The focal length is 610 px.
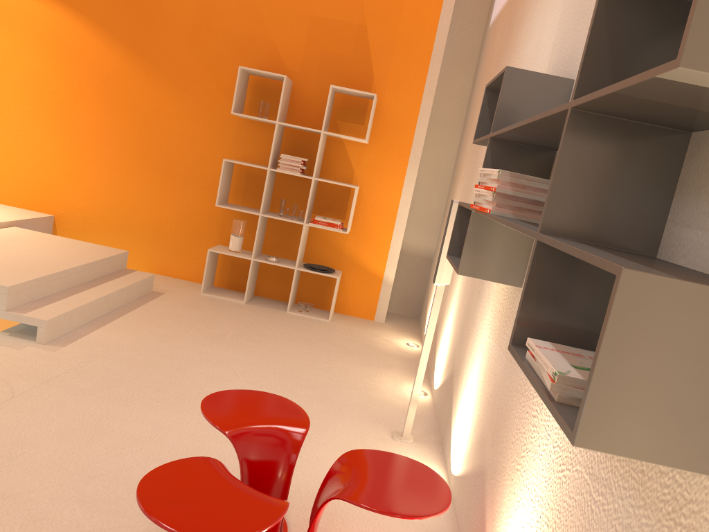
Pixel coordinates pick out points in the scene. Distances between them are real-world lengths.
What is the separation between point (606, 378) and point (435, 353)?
11.7 ft

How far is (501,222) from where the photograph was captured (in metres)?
1.72

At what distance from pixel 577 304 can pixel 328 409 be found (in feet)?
7.90

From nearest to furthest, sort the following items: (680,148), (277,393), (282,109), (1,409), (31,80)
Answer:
(680,148) → (1,409) → (277,393) → (282,109) → (31,80)

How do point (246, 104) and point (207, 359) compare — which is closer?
point (207, 359)

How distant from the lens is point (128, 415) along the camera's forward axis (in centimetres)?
295

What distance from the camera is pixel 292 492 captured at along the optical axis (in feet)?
8.47

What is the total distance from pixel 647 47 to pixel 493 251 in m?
1.17

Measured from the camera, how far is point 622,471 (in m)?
1.24

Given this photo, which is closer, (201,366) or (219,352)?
(201,366)

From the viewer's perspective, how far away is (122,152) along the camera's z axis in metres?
5.72

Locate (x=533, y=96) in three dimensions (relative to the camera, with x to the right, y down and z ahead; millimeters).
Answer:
(656, -621, 2252)

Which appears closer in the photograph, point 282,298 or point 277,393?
point 277,393

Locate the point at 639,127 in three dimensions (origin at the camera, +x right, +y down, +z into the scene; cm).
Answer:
(58, -28, 126)

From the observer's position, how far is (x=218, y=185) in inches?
225

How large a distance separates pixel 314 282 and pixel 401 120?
170 centimetres

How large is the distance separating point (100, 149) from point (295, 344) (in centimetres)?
279

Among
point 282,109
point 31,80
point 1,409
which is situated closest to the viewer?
point 1,409

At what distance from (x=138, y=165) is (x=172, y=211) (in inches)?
20.9

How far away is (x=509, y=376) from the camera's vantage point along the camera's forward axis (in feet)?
7.41

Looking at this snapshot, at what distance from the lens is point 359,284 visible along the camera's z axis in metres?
5.78

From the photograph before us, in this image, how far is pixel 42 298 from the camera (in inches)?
156

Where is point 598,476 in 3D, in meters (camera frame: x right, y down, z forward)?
(0.54, 0.46, 1.35)
